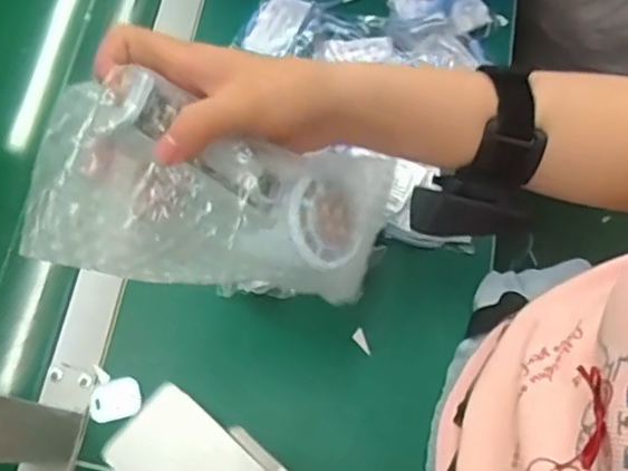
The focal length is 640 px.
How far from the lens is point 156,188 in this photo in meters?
0.297

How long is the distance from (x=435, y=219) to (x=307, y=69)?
0.123 m

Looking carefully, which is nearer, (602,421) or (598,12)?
(602,421)

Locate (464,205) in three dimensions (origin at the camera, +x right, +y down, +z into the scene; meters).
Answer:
(0.088, -0.017, 0.381)

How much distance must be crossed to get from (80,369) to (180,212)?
0.269 m

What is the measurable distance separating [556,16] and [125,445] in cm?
98.6

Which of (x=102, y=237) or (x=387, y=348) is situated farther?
(x=387, y=348)

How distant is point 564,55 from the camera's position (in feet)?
3.783

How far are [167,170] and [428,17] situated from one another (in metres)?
0.357

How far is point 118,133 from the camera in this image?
0.950 feet

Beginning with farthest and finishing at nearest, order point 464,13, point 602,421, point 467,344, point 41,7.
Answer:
point 41,7 > point 464,13 > point 467,344 > point 602,421

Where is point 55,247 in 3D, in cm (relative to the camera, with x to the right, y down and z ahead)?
(-11.8, 0.5, 28.7)

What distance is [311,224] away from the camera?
1.131ft

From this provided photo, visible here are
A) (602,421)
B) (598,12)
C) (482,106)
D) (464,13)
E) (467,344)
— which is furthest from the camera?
(598,12)

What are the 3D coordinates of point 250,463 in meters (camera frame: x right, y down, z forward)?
(-0.044, 0.156, 0.438)

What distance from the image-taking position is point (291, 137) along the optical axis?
12.60 inches

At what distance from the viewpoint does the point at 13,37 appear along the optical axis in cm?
88.3

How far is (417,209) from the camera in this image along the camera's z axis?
403 millimetres

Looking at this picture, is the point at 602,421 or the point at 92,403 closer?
the point at 602,421

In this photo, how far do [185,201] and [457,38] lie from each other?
377 millimetres

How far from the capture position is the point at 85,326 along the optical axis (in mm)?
523

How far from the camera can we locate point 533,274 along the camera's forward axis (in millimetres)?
489

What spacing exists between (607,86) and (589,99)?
0.060 feet
